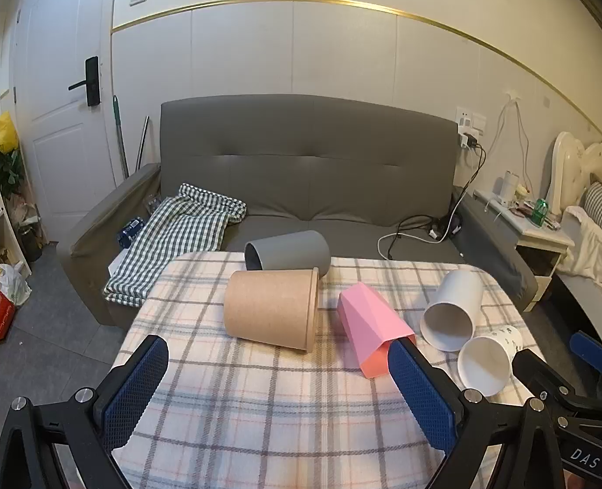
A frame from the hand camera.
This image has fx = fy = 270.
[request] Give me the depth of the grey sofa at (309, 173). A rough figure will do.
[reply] Approximately 0.94m.
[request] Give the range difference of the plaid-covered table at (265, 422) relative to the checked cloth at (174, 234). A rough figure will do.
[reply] Approximately -0.53m.
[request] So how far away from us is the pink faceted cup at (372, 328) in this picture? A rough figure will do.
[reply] Approximately 0.24m.
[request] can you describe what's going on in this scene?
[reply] several cup-like containers are lying on a table covered with a plaid cloth, with black and blue gripper fingers at the near edge. behind the table is a grey sofa against a pale wall, with a white door on the left and a small white side table on the right.
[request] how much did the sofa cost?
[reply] the photo doesn't show a price, so i can't tell what the sofa cost.
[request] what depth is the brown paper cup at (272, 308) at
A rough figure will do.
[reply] Approximately 0.24m.
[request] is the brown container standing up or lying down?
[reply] lying on its side
